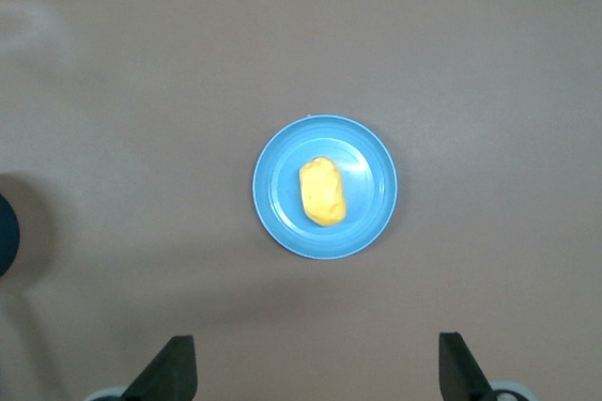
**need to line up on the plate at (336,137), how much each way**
3 millimeters to the right and 84 millimeters up

